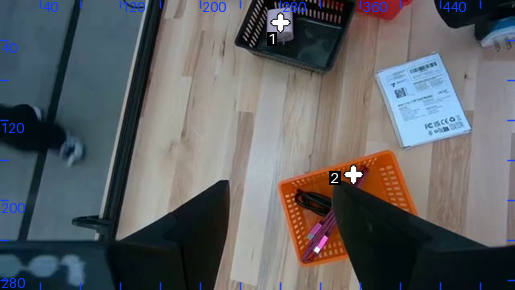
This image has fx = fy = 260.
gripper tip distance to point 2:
297 millimeters
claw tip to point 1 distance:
378 millimeters
